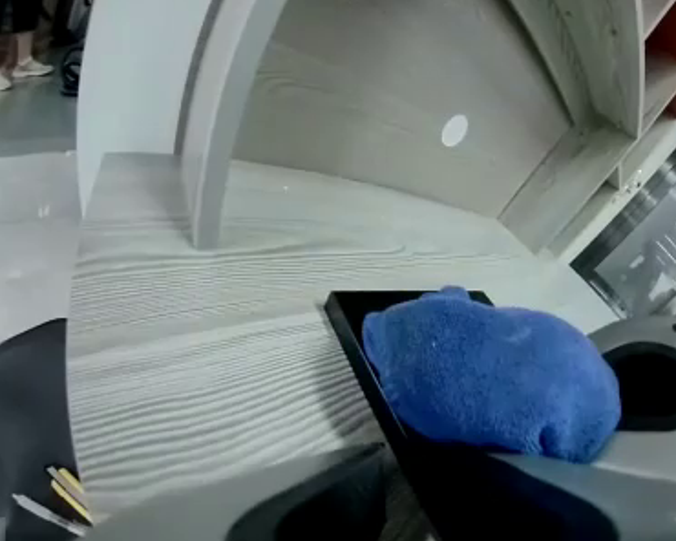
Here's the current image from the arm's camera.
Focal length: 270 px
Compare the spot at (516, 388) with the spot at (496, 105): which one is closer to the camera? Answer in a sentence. The spot at (516, 388) is closer.
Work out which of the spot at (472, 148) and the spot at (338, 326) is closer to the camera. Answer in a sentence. The spot at (338, 326) is nearer the lens.
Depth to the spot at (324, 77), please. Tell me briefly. Maybe 24.4 cm.
